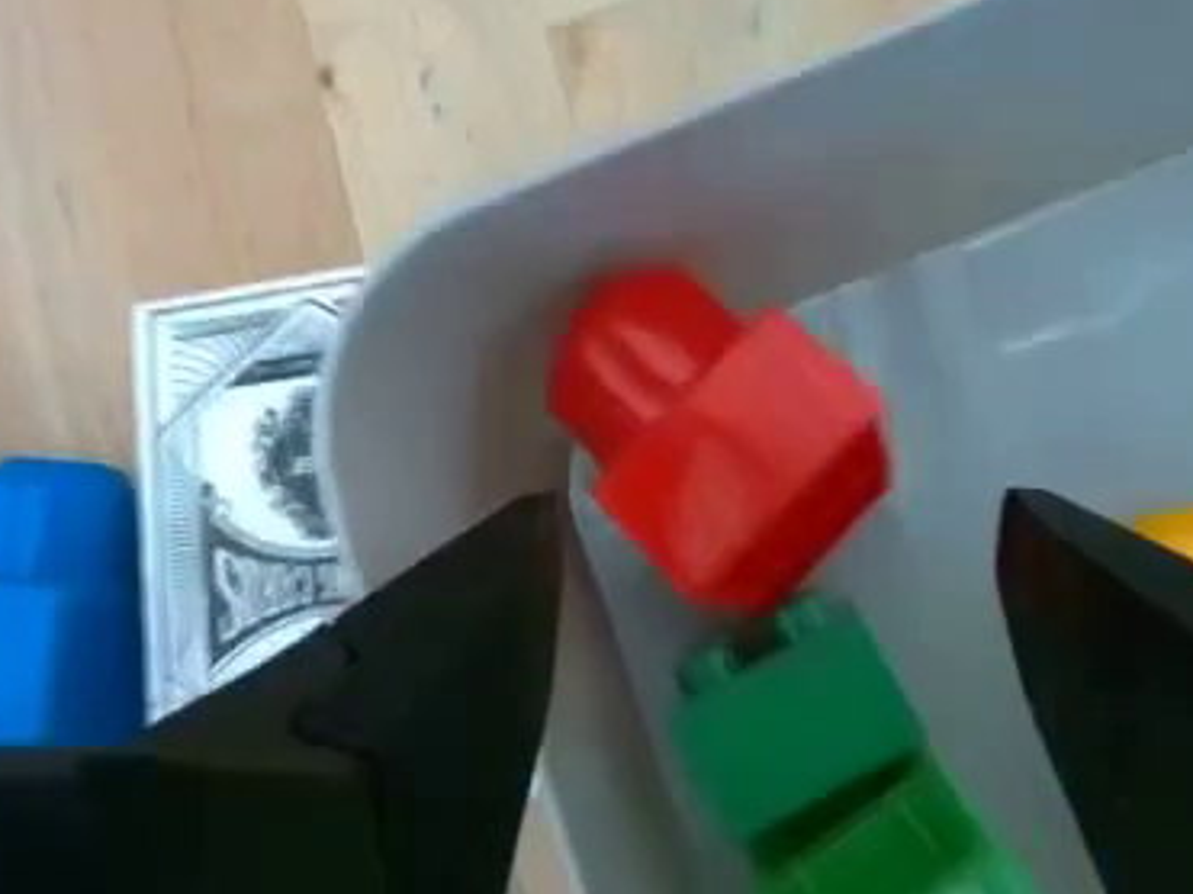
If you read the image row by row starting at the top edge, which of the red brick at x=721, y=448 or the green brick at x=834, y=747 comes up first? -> The red brick
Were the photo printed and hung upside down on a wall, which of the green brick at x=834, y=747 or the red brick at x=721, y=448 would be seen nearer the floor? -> The red brick
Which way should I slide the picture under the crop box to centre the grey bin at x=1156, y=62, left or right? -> Left
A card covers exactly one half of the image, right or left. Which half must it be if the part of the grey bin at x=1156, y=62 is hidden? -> Right
